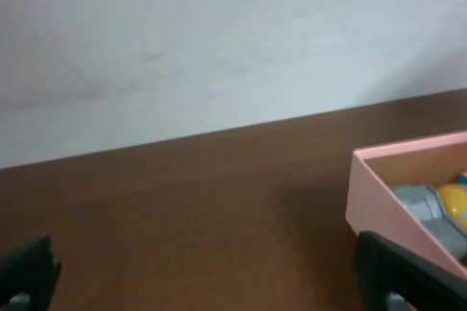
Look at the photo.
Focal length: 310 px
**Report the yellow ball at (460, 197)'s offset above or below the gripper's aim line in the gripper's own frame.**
Down by 0.122 m.

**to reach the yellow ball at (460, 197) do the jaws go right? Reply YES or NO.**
YES

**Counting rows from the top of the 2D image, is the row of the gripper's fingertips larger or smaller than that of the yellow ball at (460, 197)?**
Larger.

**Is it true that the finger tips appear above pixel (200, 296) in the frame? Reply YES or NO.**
YES.

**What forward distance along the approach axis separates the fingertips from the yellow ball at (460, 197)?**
Approximately 0.189 m.

